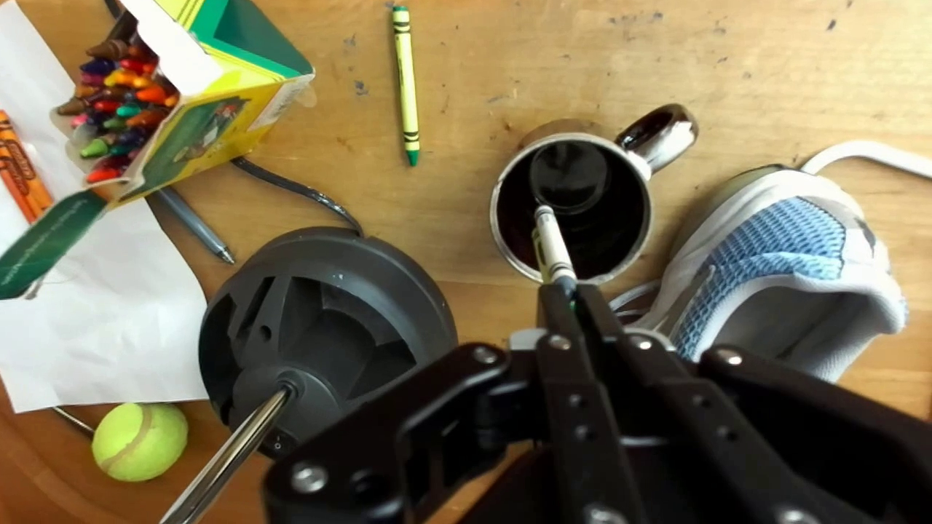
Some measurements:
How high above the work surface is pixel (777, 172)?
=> about 2.6 centimetres
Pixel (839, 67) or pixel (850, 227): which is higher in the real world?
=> pixel (850, 227)
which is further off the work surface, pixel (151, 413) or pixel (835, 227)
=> pixel (835, 227)
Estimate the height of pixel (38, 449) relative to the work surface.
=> about 0.0 centimetres
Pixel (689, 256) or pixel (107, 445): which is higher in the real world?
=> pixel (107, 445)
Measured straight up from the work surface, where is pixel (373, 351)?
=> about 3.0 centimetres
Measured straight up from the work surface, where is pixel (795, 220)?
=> about 6.6 centimetres
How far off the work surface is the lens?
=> about 32.3 centimetres
